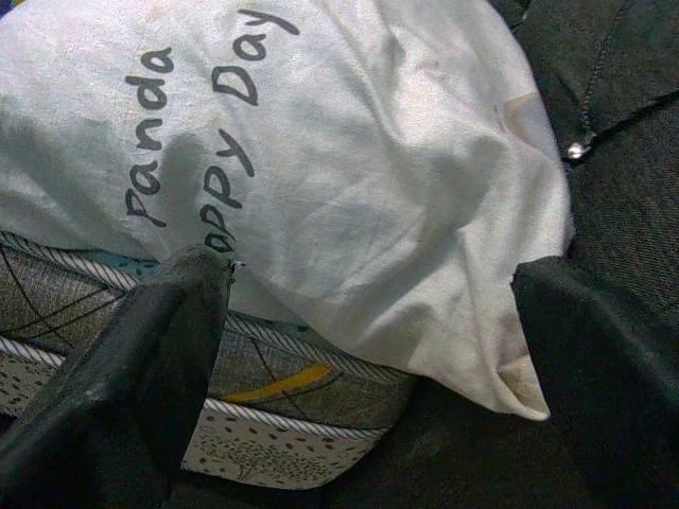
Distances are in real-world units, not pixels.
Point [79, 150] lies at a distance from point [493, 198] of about 18.4 centimetres.
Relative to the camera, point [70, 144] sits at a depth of 19.0 centimetres.
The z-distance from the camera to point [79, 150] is 19.0 centimetres.
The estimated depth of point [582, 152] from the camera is 24.7 centimetres.
